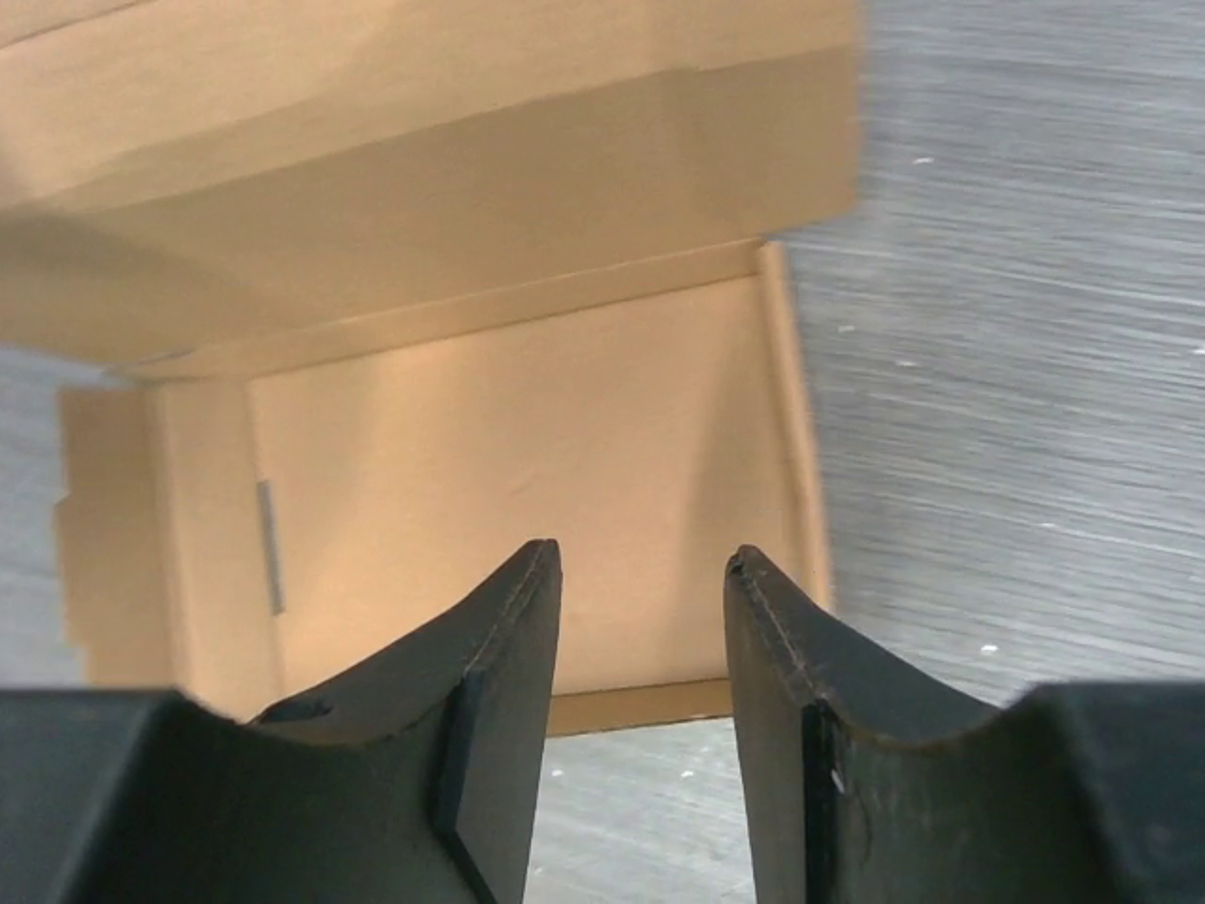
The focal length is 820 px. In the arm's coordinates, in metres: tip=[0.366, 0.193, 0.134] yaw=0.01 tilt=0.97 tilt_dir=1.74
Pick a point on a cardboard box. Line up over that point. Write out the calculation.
Cardboard box: at (383, 217)
Going straight down, the gripper lands at: (725, 545)
Gap right in the picture: about -0.063 m
Gap up in the picture: about 0.077 m
Picture right, in the arm's axes = (cos(yaw), sin(yaw)) = (cos(0.01), sin(0.01)) = (1.000, 0.010)
Picture up, in the arm's axes = (-sin(yaw), cos(yaw)) = (-0.010, 1.000)
Move = gap right * picture right + gap up * picture up = -0.063 * (1.000, 0.010) + 0.077 * (-0.010, 1.000) = (-0.064, 0.076) m
Goal = tip + move = (0.366, 0.193) + (-0.064, 0.076) = (0.302, 0.269) m
Length of the move = sqrt((-0.064)^2 + 0.076^2) = 0.099 m
Lined up already (within 0.02 m)? 0.099 >= 0.02, so no
